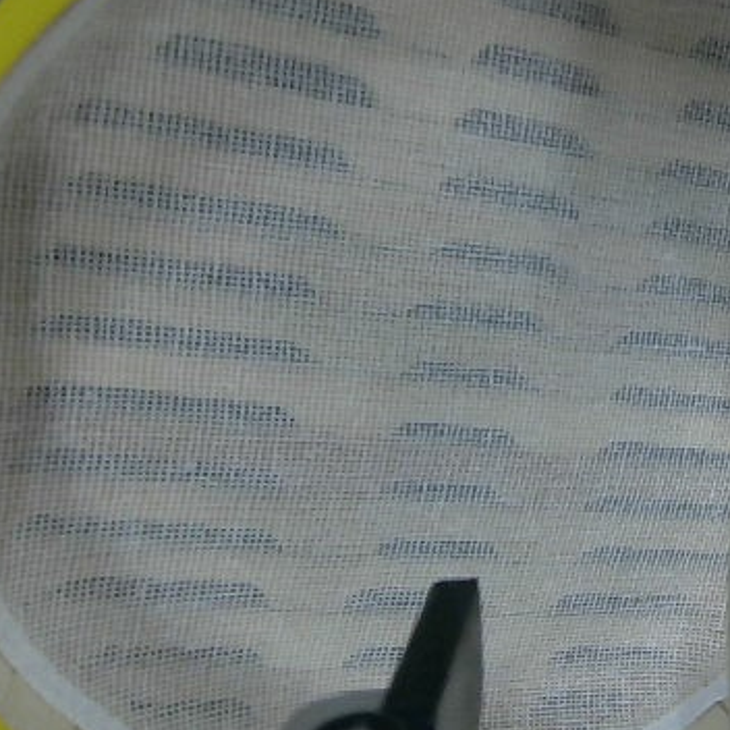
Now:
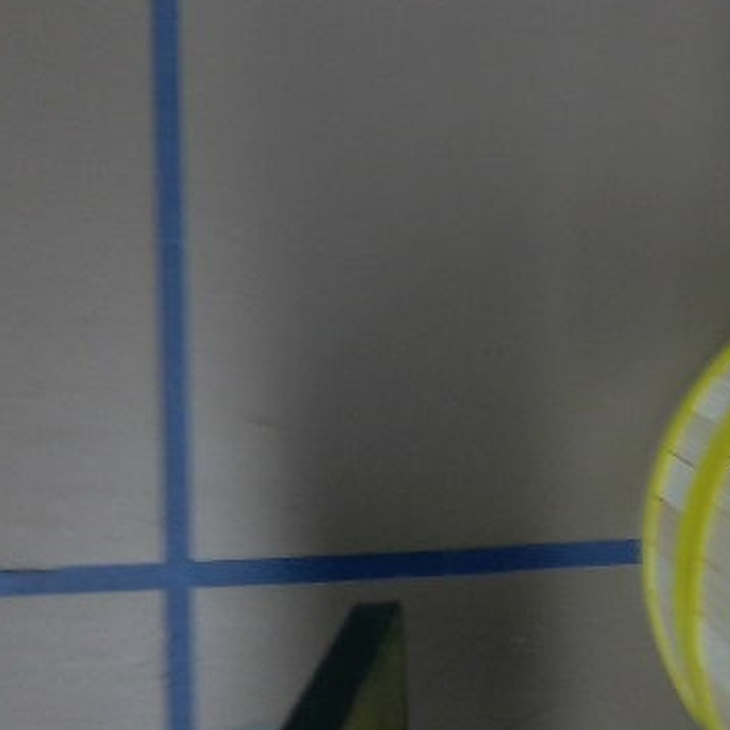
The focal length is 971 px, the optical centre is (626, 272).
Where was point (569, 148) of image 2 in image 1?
out of view
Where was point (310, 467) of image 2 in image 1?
out of view
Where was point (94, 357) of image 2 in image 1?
out of view
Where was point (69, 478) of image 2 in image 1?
out of view
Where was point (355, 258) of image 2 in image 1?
out of view
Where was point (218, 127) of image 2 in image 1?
out of view
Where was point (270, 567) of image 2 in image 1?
out of view
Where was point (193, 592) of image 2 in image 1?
out of view
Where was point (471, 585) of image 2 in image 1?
out of view
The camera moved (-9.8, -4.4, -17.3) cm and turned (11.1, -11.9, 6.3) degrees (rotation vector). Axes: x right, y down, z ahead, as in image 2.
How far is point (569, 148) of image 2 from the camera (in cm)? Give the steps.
Same point in image 1: out of view, so can't triangulate
Estimated depth ≈ 39.0 cm
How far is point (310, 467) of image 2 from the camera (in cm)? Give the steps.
Same point in image 1: out of view, so can't triangulate
Estimated depth ≈ 37.6 cm
